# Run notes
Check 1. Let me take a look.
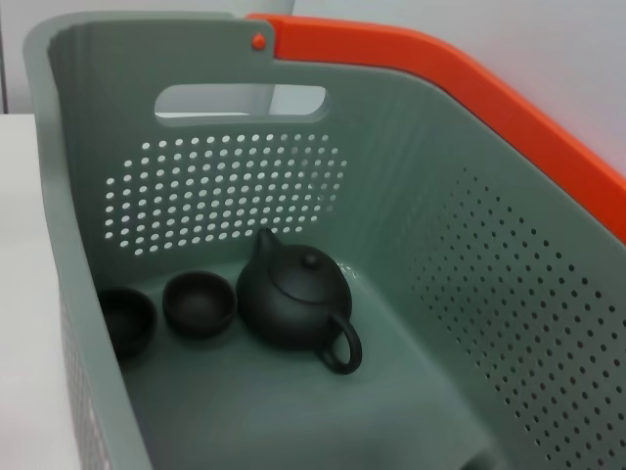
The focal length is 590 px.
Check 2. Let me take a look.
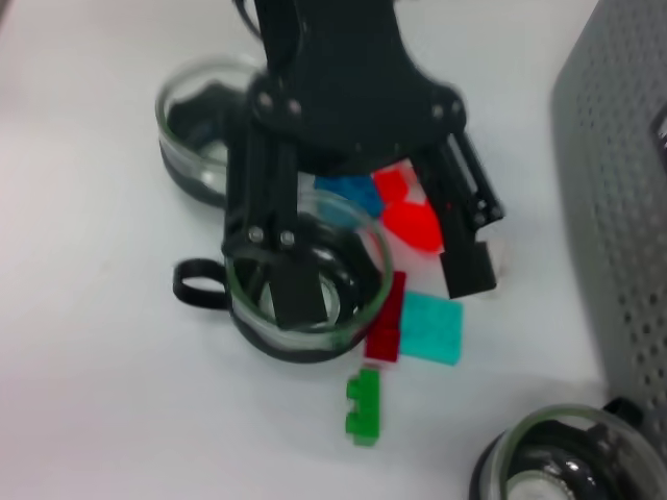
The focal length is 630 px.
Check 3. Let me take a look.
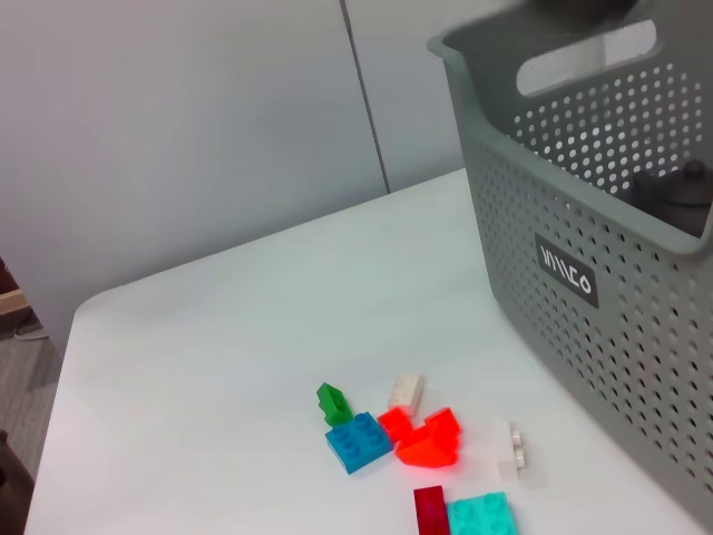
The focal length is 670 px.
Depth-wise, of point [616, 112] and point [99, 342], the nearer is point [616, 112].
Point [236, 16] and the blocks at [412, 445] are 17 in apart.
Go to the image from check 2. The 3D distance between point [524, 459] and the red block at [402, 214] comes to 6 in.
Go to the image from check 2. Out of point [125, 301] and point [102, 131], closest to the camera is point [125, 301].
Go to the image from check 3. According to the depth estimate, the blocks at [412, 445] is 15 in from the camera.
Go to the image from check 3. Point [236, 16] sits 25 in from the camera.
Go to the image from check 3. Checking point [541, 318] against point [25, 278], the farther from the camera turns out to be point [25, 278].
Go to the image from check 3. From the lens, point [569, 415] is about 16 in away.
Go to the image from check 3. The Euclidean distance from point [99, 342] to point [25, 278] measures 6 in.
